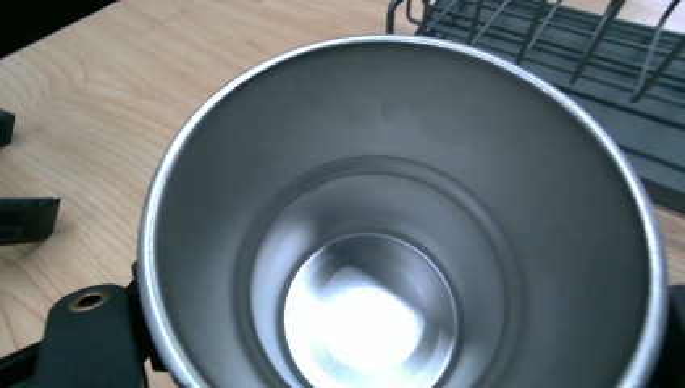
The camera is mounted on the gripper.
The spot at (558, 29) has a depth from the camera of 229 millimeters.
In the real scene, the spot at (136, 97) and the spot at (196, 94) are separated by 45 millimeters, point to point.
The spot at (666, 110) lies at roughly 185 millimeters from the camera.
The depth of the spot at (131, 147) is 226 millimeters.
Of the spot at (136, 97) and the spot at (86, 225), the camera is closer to the spot at (86, 225).
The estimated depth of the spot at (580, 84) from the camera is 200 millimeters.
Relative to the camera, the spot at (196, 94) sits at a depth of 252 millimeters.
